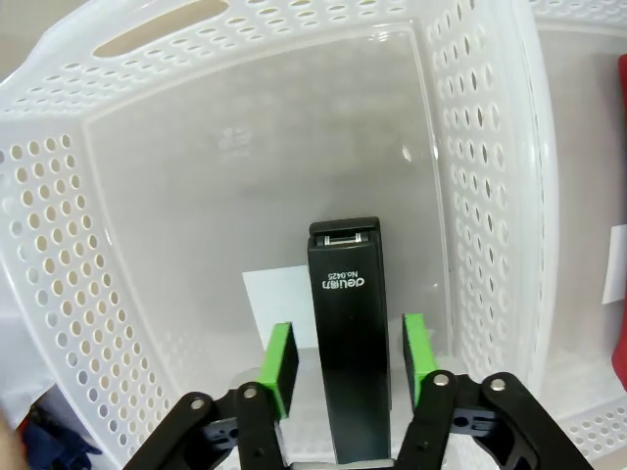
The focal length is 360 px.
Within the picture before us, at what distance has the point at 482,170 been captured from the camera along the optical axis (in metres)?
0.115

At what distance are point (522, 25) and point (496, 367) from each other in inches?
4.92

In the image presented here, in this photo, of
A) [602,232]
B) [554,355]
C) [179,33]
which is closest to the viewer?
[179,33]

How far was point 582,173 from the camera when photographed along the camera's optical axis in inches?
5.66

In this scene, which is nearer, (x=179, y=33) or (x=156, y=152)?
(x=179, y=33)

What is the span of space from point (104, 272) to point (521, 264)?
0.202 metres

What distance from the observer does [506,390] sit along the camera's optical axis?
8.8cm

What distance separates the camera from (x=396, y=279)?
6.88 inches

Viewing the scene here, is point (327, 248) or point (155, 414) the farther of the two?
point (155, 414)

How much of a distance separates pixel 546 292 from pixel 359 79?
0.374ft

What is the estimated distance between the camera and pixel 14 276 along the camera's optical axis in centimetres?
12.1

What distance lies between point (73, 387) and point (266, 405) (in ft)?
0.404

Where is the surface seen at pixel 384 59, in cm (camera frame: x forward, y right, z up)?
(14.1, 3.1, 8.0)

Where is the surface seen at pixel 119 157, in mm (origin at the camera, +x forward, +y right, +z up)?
(170, -106, 45)

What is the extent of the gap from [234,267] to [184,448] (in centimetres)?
11.2

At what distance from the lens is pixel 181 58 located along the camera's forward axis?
0.132 m

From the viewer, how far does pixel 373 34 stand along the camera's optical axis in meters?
0.137

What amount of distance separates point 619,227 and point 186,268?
0.814 ft

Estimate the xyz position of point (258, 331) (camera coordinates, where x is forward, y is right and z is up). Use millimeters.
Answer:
(195, -32, -52)

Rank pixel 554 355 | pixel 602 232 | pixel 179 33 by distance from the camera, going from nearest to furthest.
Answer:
1. pixel 179 33
2. pixel 602 232
3. pixel 554 355

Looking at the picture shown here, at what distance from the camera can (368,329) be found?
140mm

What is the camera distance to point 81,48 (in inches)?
3.51

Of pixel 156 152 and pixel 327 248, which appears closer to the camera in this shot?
pixel 327 248
